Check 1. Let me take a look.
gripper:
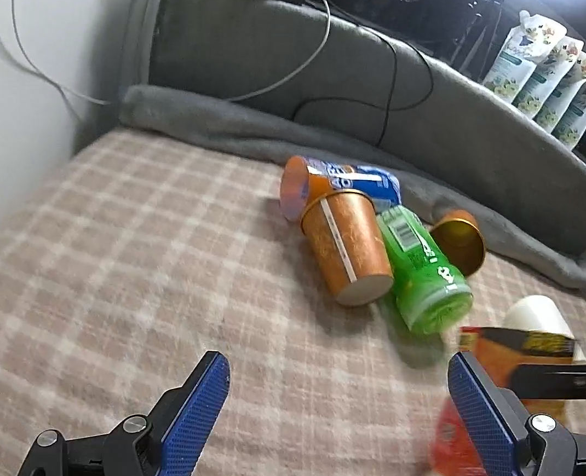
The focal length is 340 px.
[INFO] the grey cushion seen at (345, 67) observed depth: 15 inches
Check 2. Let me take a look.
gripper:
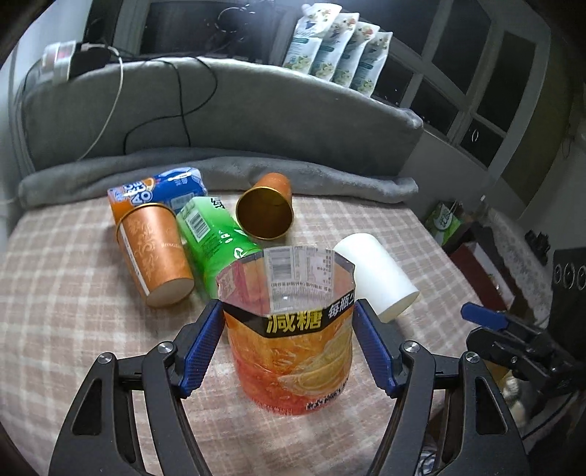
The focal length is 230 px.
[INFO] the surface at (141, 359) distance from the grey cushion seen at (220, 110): 13 inches
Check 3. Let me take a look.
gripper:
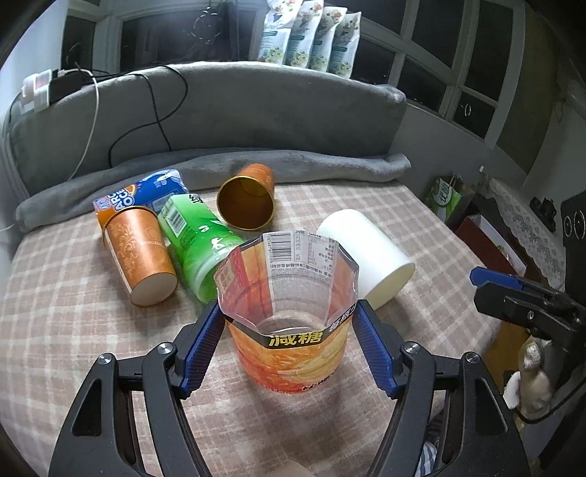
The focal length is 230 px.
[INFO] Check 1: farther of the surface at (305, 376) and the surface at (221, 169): the surface at (221, 169)
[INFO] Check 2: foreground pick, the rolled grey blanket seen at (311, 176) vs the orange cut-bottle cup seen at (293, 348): the orange cut-bottle cup
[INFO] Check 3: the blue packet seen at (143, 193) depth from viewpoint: 9 inches
